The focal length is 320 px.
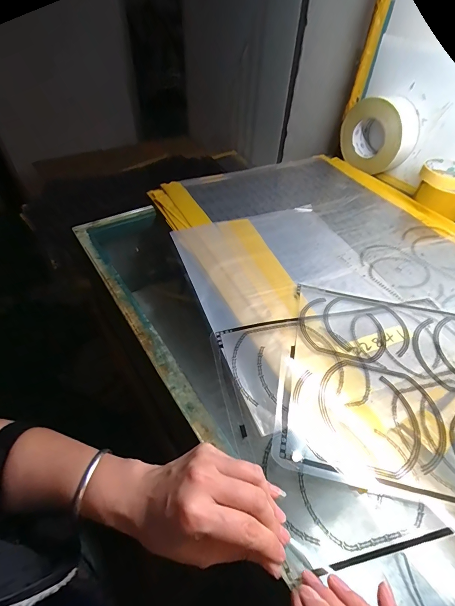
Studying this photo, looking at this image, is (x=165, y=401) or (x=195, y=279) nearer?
(x=195, y=279)

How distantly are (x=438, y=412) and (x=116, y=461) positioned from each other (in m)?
0.310

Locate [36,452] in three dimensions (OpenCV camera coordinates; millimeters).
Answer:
(-170, 133, 284)

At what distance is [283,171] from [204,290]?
1.261ft

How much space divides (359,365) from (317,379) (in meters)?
0.053

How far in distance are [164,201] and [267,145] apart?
29.24 inches

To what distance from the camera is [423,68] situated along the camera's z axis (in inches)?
22.99

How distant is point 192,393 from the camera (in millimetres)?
336

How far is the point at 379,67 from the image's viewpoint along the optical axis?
2.097ft

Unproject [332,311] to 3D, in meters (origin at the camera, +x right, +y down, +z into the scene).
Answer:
(0.132, 0.011, 0.399)

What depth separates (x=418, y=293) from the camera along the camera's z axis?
1.421ft

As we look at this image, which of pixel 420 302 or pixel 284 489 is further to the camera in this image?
pixel 420 302

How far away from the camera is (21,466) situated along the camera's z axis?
276 mm

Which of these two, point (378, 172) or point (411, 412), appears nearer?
point (411, 412)

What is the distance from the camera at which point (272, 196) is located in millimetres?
601

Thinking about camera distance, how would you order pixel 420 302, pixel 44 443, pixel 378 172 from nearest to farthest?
pixel 44 443, pixel 420 302, pixel 378 172

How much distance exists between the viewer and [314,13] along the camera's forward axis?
75.1 centimetres

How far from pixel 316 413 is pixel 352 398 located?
0.042 m

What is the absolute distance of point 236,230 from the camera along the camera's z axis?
0.512 metres

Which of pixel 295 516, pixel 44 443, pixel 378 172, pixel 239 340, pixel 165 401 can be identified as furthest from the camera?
pixel 165 401

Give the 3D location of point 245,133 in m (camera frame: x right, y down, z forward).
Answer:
(0.066, -0.610, 1.151)

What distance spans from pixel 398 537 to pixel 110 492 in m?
0.229

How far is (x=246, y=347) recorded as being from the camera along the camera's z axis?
0.355 meters
